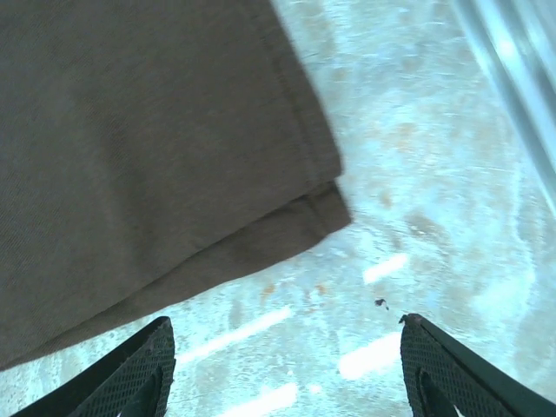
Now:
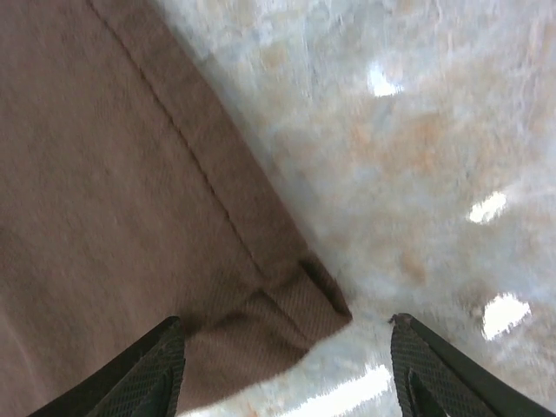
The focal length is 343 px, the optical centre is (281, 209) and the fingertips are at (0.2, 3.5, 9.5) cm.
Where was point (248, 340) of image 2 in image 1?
[290, 226]
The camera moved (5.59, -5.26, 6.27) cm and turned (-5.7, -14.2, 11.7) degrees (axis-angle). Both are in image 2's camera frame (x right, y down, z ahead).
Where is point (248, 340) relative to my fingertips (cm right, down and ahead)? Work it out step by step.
Match in image 1: (290, 226)
Lens distortion: small
Without the rotation = (290, 226) rotated by (5.7, 14.2, -11.7) degrees = (377, 181)
Shift in y = 181 - 340 = -159 px
Pixels from centre = 181 - 209 = -28 px
Depth = (focal length * move down - pixels from centre * move ahead) / shift = (343 * (-5.26) - (-28) * 6.27) / (-159) = (-1804.18 - (-175.56)) / (-159) = -1628.62 / (-159) = 10.2 cm
Right of the camera = (x - centre x) * depth / focal length = (248 - 281) * 10.2 / 343 = -1.0 cm
Down from the camera = (y - centre y) * depth / focal length = (340 - 209) * 10.2 / 343 = 3.9 cm
From the fingertips = (right, down, depth) - fingertips = (-1.0, 3.9, 10.2) - (0.2, 3.5, 9.5) = (-1.2, 0.4, 0.7) cm
Would the fingertips close on that exact spot? yes
